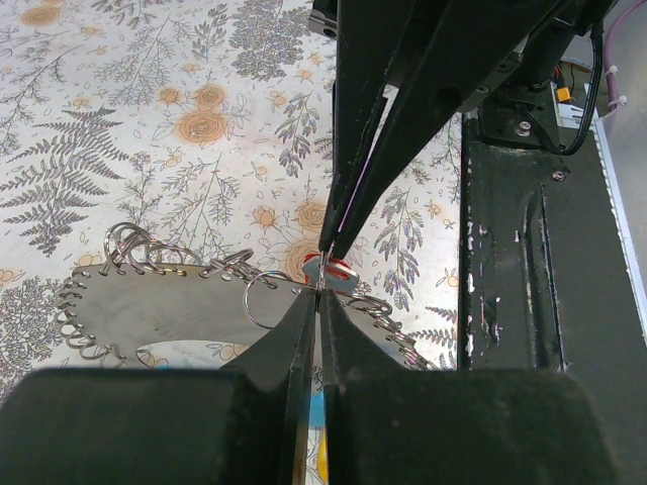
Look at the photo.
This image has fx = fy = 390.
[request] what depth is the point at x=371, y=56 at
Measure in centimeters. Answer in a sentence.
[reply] The point at x=371, y=56 appears at a camera distance of 10.9 centimeters.
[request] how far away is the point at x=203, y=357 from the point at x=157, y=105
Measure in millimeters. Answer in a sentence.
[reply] The vector from the point at x=157, y=105 to the point at x=203, y=357 has a length of 248 millimeters.
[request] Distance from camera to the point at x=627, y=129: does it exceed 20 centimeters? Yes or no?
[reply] Yes
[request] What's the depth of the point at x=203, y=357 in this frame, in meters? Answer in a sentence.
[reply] Measured from the camera, the point at x=203, y=357 is 0.251 meters away.
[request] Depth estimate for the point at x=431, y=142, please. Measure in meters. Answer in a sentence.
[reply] The estimated depth of the point at x=431, y=142 from the camera is 0.354 meters.
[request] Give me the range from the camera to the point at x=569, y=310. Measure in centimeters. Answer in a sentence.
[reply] The camera is separated from the point at x=569, y=310 by 27.2 centimeters.
